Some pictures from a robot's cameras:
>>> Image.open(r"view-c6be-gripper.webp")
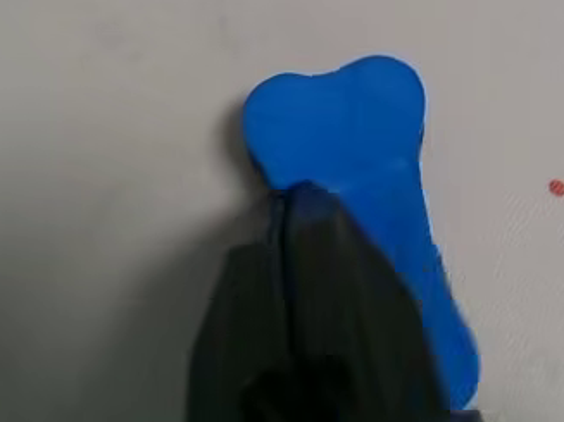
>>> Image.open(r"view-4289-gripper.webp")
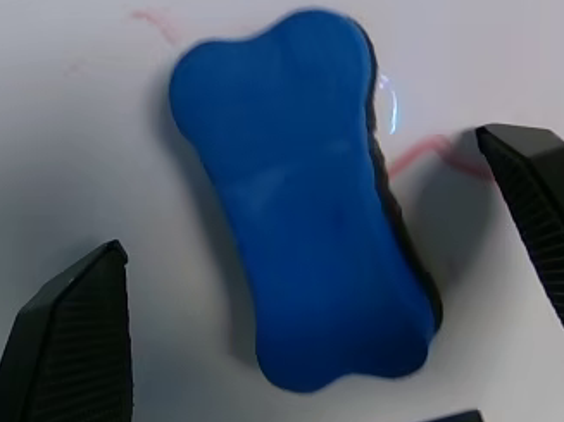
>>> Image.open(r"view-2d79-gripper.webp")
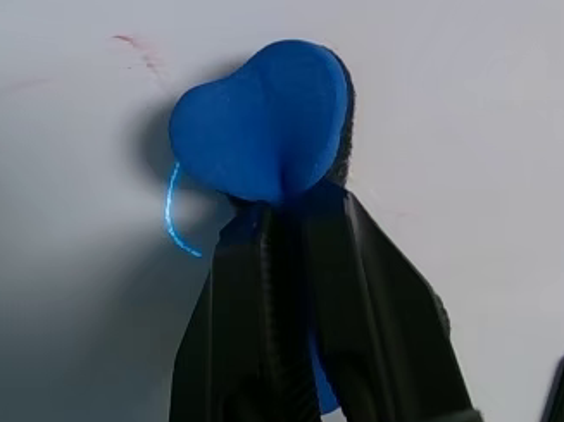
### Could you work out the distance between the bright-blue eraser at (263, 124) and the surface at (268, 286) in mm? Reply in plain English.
39 mm or so.

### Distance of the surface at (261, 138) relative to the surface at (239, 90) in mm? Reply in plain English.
That's roughly 11 mm.

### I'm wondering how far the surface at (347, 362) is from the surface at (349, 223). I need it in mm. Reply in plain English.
Estimated: 25 mm.

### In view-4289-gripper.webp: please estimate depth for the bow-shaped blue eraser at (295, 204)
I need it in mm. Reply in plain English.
The camera is 146 mm from the bow-shaped blue eraser at (295, 204).

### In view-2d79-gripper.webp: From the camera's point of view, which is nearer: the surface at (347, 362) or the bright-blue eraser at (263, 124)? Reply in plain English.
The surface at (347, 362) sits closer.

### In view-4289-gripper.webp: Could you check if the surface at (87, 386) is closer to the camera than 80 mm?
no

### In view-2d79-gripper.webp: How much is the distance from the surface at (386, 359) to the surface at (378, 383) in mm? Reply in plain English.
Roughly 3 mm.

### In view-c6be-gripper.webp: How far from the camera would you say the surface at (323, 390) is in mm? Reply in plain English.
Around 86 mm.

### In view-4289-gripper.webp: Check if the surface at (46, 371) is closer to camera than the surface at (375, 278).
yes

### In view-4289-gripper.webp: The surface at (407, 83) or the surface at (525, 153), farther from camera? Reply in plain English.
That would be the surface at (407, 83).

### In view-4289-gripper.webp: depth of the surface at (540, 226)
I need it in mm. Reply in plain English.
Estimated at 108 mm.

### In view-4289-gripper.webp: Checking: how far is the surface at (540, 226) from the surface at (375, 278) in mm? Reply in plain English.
Roughly 45 mm in a straight line.

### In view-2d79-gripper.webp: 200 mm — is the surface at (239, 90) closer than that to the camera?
yes

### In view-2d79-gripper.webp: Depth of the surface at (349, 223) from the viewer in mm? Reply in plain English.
Its depth is about 103 mm.

